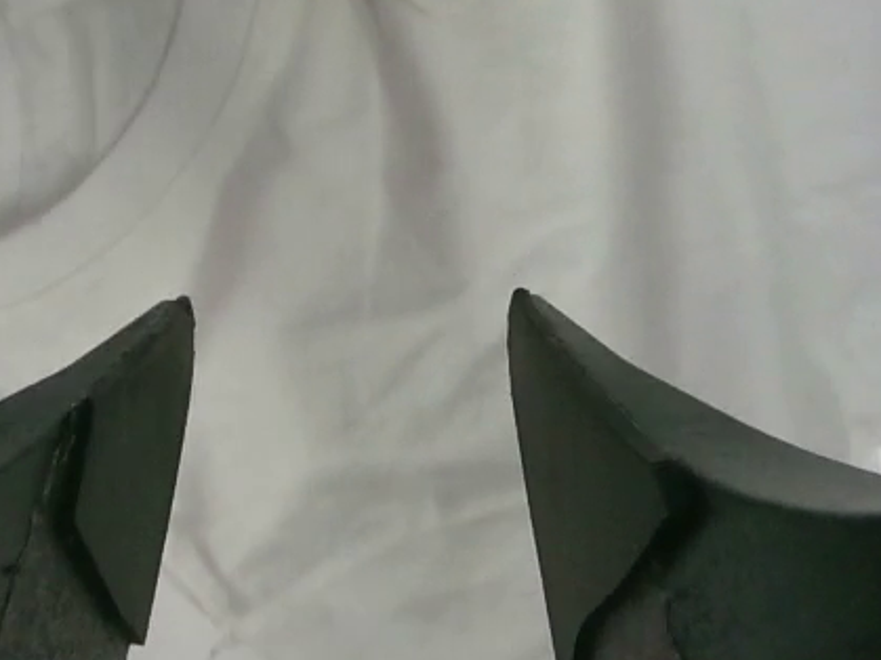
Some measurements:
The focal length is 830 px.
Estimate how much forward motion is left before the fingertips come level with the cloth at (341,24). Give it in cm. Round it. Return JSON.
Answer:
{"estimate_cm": 10}
